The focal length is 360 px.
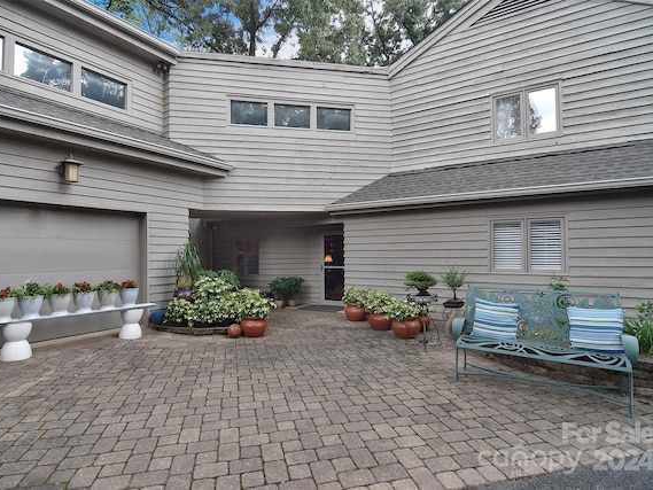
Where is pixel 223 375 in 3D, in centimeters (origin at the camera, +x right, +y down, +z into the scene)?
(-120, 151, 408)

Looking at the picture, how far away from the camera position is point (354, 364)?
15.0 feet

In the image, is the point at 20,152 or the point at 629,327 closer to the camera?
the point at 629,327

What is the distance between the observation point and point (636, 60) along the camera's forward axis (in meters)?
6.78

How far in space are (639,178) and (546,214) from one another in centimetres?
131

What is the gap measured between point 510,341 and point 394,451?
6.87ft

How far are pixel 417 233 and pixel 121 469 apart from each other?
6.67 m

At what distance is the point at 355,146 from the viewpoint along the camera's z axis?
30.1 feet

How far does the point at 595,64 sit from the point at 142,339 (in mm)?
9693

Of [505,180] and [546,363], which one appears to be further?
[505,180]

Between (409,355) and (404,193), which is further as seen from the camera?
(404,193)

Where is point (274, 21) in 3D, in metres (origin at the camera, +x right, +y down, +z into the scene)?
(-2.30, -9.91, 15.75)

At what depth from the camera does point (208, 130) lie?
821 centimetres

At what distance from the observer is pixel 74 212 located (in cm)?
578

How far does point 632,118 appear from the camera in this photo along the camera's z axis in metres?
6.81

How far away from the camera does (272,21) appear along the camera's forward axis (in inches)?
621

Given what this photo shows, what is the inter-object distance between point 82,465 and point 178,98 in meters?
7.71

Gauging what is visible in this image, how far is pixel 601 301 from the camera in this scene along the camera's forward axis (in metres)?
3.91

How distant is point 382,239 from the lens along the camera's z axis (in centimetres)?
826

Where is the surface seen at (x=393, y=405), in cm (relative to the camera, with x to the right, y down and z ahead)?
(61, 148, 332)

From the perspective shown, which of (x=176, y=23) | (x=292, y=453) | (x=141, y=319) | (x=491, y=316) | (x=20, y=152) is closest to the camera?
(x=292, y=453)

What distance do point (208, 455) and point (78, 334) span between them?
15.3 ft

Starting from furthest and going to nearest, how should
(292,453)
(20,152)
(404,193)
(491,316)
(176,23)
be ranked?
(176,23), (404,193), (20,152), (491,316), (292,453)
